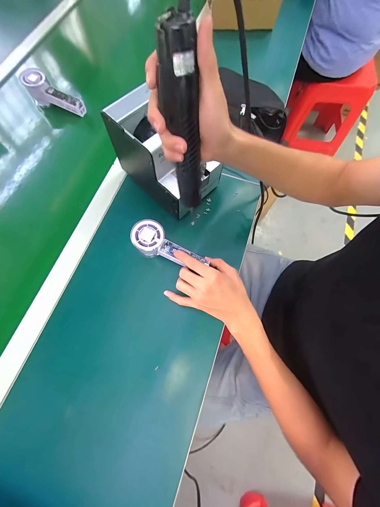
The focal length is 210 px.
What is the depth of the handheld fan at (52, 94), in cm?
53.0
